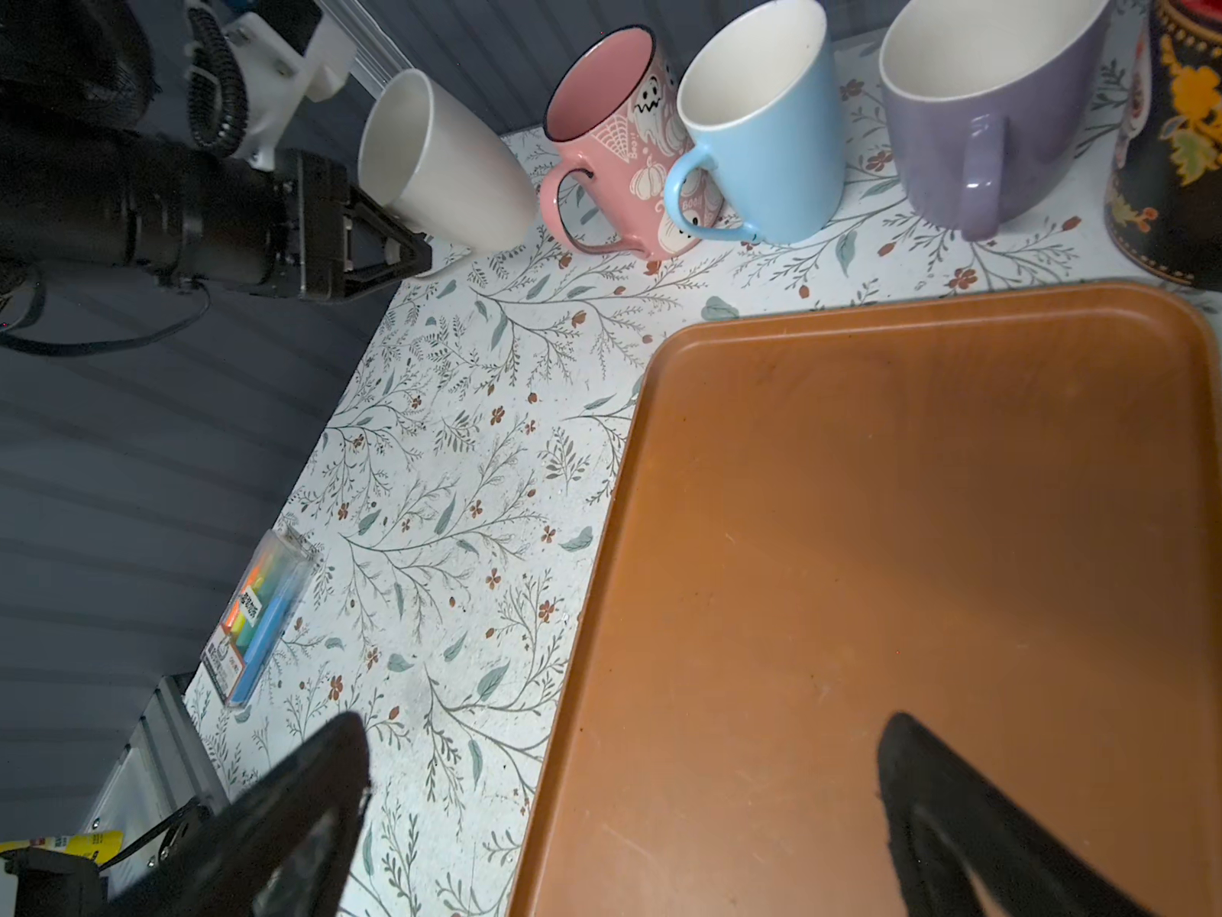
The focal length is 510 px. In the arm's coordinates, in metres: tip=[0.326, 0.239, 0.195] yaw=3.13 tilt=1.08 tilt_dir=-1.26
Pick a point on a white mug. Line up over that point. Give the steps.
White mug: at (438, 170)
Spot straight below the gripper: (824, 752)
Offset right in the picture ≈ -0.135 m
Offset up in the picture ≈ 0.288 m
Picture right, in the arm's axes = (cos(yaw), sin(yaw)) = (cos(3.13), sin(3.13)) = (-1.000, 0.012)
Picture up, in the arm's axes = (-sin(yaw), cos(yaw)) = (-0.012, -1.000)
Move = offset right × picture right + offset up × picture up = -0.135 × (-1.000, 0.012) + 0.288 × (-0.012, -1.000) = (0.132, -0.290) m
Goal = tip + move = (0.326, 0.239) + (0.132, -0.290) = (0.458, -0.051) m
Length of the move = √(0.132² + (-0.290)²) = 0.319 m
Lined up already (within 0.02 m)? 0.319 ≥ 0.02, so no
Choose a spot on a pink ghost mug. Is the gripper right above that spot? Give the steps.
Pink ghost mug: at (612, 122)
Spot straight below the gripper: (824, 752)
Offset right in the picture ≈ -0.038 m
Offset up in the picture ≈ 0.308 m
Picture right, in the arm's axes = (cos(yaw), sin(yaw)) = (cos(3.13), sin(3.13)) = (-1.000, 0.012)
Picture up, in the arm's axes = (-sin(yaw), cos(yaw)) = (-0.012, -1.000)
Move = offset right × picture right + offset up × picture up = -0.038 × (-1.000, 0.012) + 0.308 × (-0.012, -1.000) = (0.034, -0.308) m
Goal = tip + move = (0.326, 0.239) + (0.034, -0.308) = (0.360, -0.069) m
Length of the move = √(0.034² + (-0.308)²) = 0.310 m
Lined up (within 0.02 m)? 0.310 ≥ 0.02, so no
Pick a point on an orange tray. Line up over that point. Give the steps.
Orange tray: at (922, 517)
Spot straight below the gripper: (824, 752)
Offset right in the picture ≈ 0.063 m
Offset up in the picture ≈ 0.090 m
Picture right, in the arm's axes = (cos(yaw), sin(yaw)) = (cos(3.13), sin(3.13)) = (-1.000, 0.012)
Picture up, in the arm's axes = (-sin(yaw), cos(yaw)) = (-0.012, -1.000)
Move = offset right × picture right + offset up × picture up = 0.063 × (-1.000, 0.012) + 0.090 × (-0.012, -1.000) = (-0.064, -0.089) m
Goal = tip + move = (0.326, 0.239) + (-0.064, -0.089) = (0.262, 0.150) m
Length of the move = √((-0.064)² + (-0.089)²) = 0.110 m
Lined up already (within 0.02 m)? 0.110 ≥ 0.02, so no
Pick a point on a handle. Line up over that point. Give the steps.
Handle: at (978, 218)
Spot straight below the gripper: (824, 752)
Offset right in the picture ≈ 0.117 m
Offset up in the picture ≈ 0.191 m
Picture right, in the arm's axes = (cos(yaw), sin(yaw)) = (cos(3.13), sin(3.13)) = (-1.000, 0.012)
Picture up, in the arm's axes = (-sin(yaw), cos(yaw)) = (-0.012, -1.000)
Move = offset right × picture right + offset up × picture up = 0.117 × (-1.000, 0.012) + 0.191 × (-0.012, -1.000) = (-0.119, -0.190) m
Goal = tip + move = (0.326, 0.239) + (-0.119, -0.190) = (0.207, 0.049) m
Length of the move = √((-0.119)² + (-0.190)²) = 0.224 m
Lined up already (within 0.02 m)? 0.224 ≥ 0.02, so no
